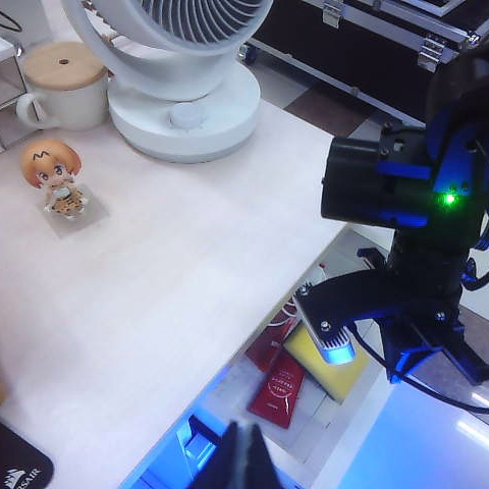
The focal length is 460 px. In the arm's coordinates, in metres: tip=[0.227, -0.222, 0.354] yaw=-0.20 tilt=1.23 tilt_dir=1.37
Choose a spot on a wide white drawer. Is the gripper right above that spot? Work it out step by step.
Wide white drawer: at (356, 437)
Where the gripper would land: below the picture
Error right in the picture ≈ 0.082 m
Error up in the picture ≈ 0.126 m
Picture right, in the arm's axes = (cos(yaw), sin(yaw)) = (cos(-0.20), sin(-0.20)) = (0.980, -0.199)
Picture up, in the arm's axes = (-sin(yaw), cos(yaw)) = (0.199, 0.980)
Move = error right × picture right + error up × picture up = 0.082 × (0.980, -0.199) + 0.126 × (0.199, 0.980) = (0.105, 0.107) m
New position = tip + move = (0.227, -0.222) + (0.105, 0.107) = (0.332, -0.115) m
Distance to move = √(0.105² + 0.107²) = 0.150 m
Lined up (within 0.02 m)? 0.150 ≥ 0.02, so no
